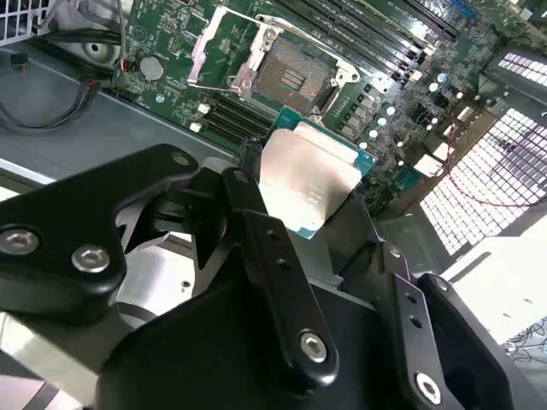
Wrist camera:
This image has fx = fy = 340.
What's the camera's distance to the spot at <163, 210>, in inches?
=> Looks like 4.1 in.
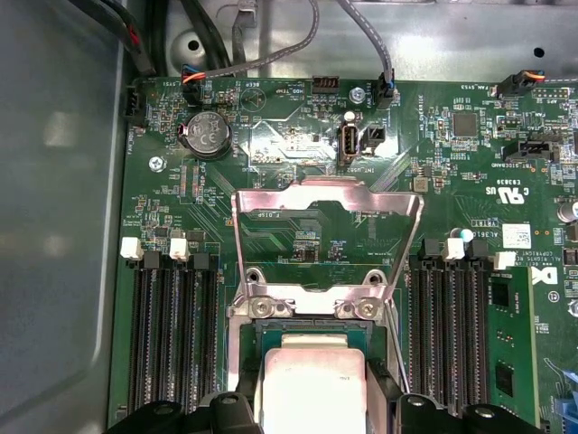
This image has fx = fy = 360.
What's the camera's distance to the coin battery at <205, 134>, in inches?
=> Looks like 6.5 in.
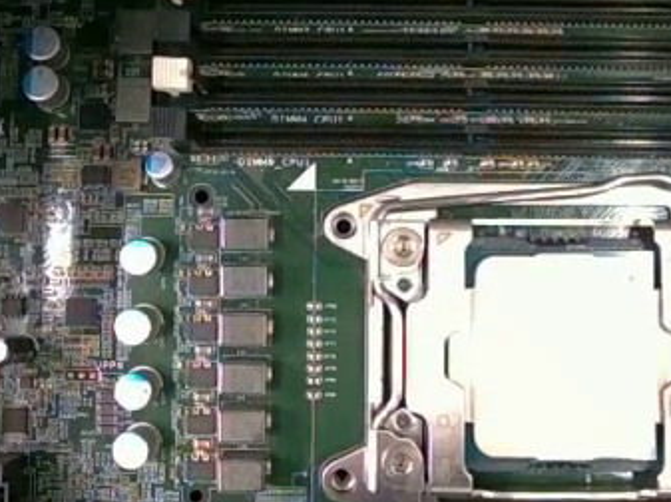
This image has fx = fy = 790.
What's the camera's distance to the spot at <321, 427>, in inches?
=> Looks like 6.9 in.
